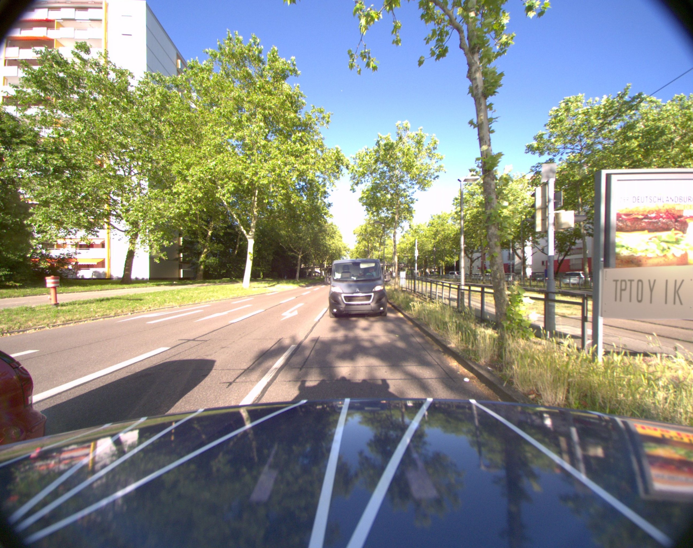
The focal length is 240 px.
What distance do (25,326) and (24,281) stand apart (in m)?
10.1

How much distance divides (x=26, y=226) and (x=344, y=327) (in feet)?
66.6

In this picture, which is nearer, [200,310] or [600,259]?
[600,259]

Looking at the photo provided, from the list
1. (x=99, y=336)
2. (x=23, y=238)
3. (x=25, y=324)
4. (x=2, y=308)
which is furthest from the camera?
(x=23, y=238)

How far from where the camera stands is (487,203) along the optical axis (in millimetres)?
4250

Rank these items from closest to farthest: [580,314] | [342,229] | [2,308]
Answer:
1. [580,314]
2. [2,308]
3. [342,229]

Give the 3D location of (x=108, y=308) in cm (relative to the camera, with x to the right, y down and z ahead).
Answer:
(-1062, 142, 1081)

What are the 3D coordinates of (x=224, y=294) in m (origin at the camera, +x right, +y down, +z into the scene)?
(-9.13, 1.34, 18.03)

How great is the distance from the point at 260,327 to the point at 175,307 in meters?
7.73

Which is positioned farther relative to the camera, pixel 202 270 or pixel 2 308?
pixel 202 270

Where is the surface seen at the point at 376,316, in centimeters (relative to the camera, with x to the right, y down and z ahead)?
(110, 153, 942)

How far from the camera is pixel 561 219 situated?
5445 millimetres

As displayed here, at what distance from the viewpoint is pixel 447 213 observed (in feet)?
133

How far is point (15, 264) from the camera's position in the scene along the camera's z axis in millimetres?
13863

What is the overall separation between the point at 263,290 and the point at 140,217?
33.3ft

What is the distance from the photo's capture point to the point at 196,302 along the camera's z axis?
14608mm

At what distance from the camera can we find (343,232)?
65.6m

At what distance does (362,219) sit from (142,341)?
23432mm

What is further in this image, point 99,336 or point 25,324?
point 25,324

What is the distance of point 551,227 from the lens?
5427 millimetres

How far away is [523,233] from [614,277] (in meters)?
29.6

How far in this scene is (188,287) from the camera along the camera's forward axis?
21.5m

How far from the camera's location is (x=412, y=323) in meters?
7.30
